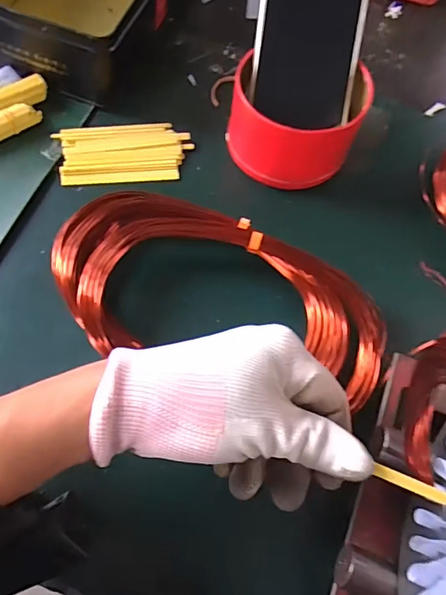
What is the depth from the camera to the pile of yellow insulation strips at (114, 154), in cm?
38.4
